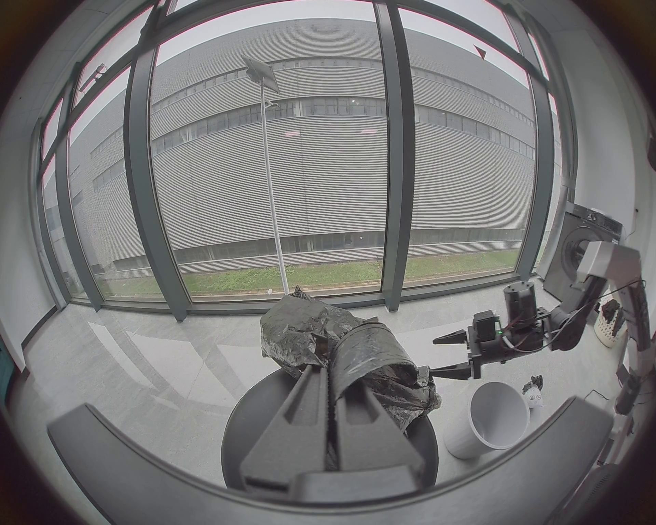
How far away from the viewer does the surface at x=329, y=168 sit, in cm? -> 78.0 centimeters
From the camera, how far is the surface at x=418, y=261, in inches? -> 40.6 inches
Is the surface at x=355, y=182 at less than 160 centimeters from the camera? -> yes
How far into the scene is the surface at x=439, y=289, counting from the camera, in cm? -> 104.3 centimeters
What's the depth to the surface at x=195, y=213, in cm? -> 79.5 centimeters
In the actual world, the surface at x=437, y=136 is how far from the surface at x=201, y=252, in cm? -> 147.0 centimeters
